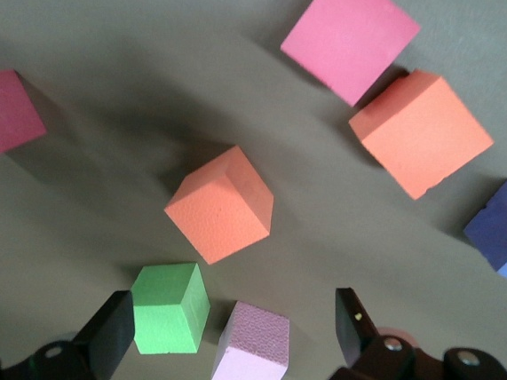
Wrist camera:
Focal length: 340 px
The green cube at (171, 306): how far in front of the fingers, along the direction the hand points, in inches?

5.1

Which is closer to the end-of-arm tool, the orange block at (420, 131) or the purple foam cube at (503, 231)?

orange block

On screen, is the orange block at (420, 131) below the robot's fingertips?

no

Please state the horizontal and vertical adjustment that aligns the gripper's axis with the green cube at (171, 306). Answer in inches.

2.5 left / 3.0 down

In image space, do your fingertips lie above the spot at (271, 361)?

yes

